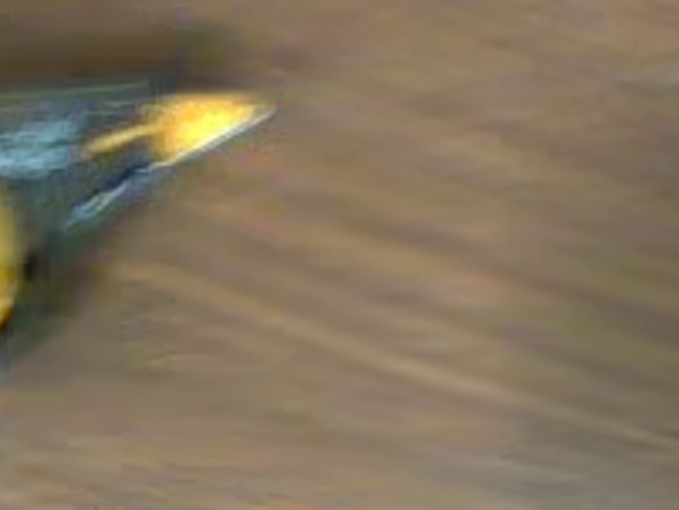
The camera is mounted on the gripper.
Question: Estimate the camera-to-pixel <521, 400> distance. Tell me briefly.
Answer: 154 millimetres or so.

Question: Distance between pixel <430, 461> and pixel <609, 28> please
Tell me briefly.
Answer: Straight line: 64 millimetres.

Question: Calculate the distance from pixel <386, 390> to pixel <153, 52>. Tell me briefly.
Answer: I get 55 millimetres.

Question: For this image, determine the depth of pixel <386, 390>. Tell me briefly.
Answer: Its depth is about 152 millimetres.

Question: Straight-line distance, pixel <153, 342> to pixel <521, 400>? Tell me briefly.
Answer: About 52 millimetres.

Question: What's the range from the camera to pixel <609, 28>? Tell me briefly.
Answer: Depth: 156 millimetres.

